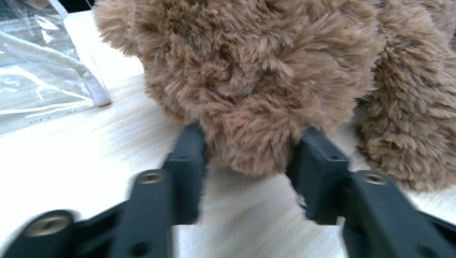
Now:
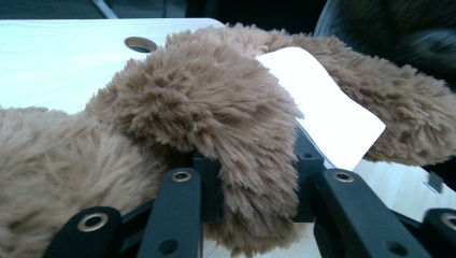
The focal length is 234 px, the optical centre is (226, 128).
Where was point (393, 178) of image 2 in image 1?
out of view
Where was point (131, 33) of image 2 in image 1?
out of view
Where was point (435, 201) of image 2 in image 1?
out of view
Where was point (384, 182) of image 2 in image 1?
out of view
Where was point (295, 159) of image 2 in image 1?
moved
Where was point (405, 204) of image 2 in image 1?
out of view
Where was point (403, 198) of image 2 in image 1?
out of view
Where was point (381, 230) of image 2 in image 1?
on the gripper
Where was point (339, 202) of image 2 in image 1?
on the gripper
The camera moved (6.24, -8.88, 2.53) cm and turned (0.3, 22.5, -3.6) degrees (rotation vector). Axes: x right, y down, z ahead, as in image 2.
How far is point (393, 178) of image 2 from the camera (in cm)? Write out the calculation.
Same point in image 1: out of view, so can't triangulate
Depth ≈ 33.6 cm
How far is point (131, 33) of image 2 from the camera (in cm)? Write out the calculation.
Same point in image 1: out of view, so can't triangulate
Depth ≈ 37.4 cm
